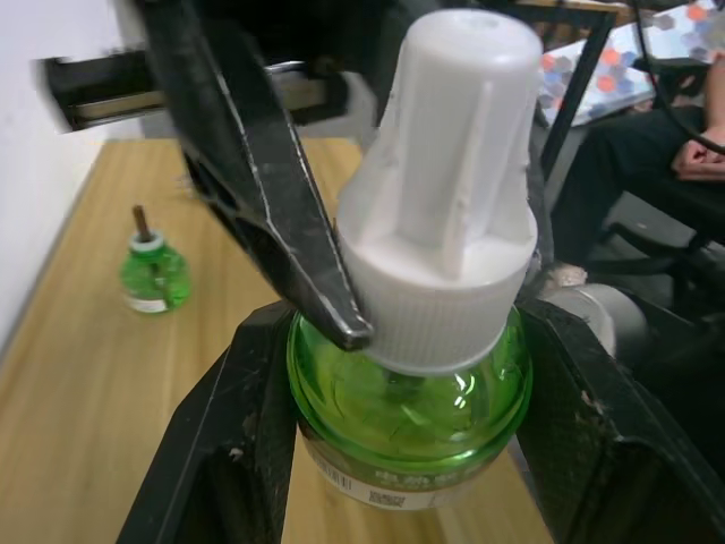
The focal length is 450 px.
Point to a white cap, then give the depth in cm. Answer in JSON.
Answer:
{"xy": [443, 227], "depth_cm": 5.5}

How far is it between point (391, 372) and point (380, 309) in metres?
0.013

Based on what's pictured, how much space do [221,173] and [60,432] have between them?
25.4 cm

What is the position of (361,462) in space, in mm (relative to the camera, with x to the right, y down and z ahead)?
(0, 30, 68)

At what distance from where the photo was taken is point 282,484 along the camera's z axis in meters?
0.069

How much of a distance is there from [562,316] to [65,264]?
37.8 centimetres

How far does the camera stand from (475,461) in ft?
0.227

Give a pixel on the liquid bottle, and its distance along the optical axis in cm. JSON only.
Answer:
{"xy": [153, 273], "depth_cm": 28.9}

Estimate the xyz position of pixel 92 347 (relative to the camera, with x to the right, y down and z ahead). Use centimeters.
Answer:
(-17.5, 5.2, 29.0)

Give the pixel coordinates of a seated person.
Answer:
[680,149]

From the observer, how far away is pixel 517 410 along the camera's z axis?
0.234 feet

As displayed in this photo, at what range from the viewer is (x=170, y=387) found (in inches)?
10.75

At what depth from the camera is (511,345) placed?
0.241ft

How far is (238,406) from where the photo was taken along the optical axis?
62mm

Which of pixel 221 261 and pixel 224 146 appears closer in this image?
pixel 224 146

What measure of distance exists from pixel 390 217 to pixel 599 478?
0.046 meters

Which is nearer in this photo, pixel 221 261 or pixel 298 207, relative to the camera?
pixel 298 207

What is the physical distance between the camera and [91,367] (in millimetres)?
278

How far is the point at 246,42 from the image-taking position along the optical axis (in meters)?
0.073

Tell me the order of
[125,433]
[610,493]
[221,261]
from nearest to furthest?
1. [610,493]
2. [125,433]
3. [221,261]
